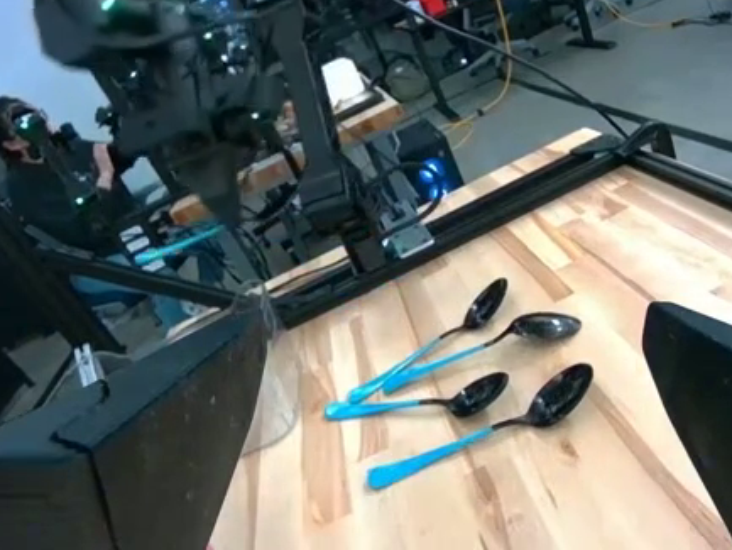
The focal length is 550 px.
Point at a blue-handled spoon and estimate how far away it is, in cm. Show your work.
Location: (560, 396)
Edges: (381, 488), (590, 381)
Apparent size = sqrt((590 - 381)^2 + (488 - 381)^2) = 235 px
True size ≈ 19.0 cm
Distance = focal length * true size / apparent size = 550 * 19.0 / 235 = 44.5 cm
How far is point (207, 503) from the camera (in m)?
0.083
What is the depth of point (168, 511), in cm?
7.3
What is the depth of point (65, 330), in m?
0.675
